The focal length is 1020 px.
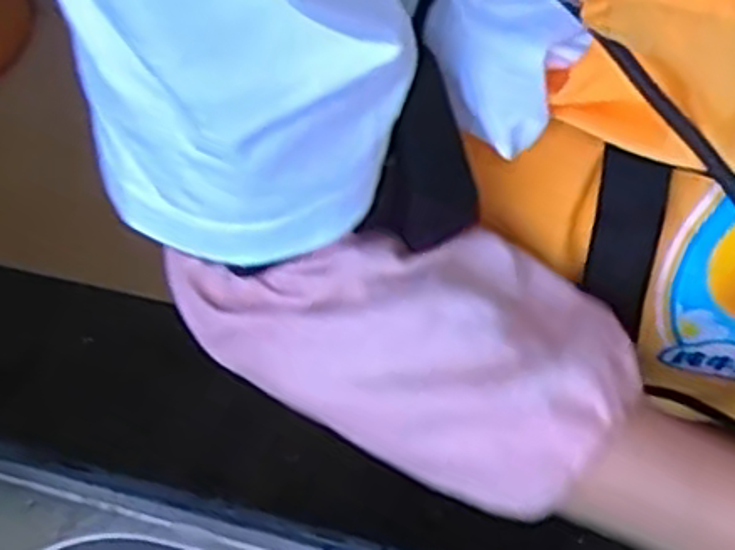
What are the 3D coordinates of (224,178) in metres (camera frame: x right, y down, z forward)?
(-0.040, -0.026, 0.285)

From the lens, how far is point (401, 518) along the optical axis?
470 millimetres

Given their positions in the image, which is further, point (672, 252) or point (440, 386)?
point (672, 252)

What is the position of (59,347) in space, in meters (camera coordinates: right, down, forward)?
(-0.170, 0.040, 0.549)

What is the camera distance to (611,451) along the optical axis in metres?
0.35

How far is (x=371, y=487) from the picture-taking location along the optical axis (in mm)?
475

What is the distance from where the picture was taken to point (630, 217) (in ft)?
1.26

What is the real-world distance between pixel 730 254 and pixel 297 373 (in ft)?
0.55

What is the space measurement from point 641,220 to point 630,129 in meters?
0.04

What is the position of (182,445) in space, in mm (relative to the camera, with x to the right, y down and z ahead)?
(-93, 85, 498)

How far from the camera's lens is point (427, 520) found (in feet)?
1.54

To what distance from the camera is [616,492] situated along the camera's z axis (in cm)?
35.3

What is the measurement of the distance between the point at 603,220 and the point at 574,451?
9.3 cm

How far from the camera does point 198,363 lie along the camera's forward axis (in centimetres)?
52.2

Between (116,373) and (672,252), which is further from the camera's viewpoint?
(116,373)

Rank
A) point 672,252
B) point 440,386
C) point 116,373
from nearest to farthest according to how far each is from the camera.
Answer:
point 440,386, point 672,252, point 116,373

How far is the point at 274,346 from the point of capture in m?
0.34

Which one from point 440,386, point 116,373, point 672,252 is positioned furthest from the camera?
point 116,373

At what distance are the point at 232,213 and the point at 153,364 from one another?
0.26 metres

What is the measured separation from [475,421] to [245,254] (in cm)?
9.6

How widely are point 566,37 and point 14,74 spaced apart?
5.618 ft

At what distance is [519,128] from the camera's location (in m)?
0.35
